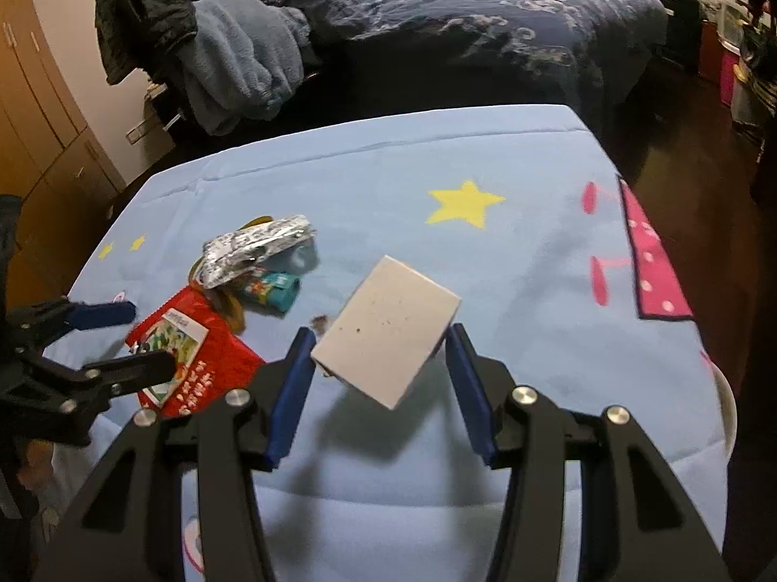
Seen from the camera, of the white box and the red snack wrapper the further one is the red snack wrapper.
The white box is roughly 3cm across.
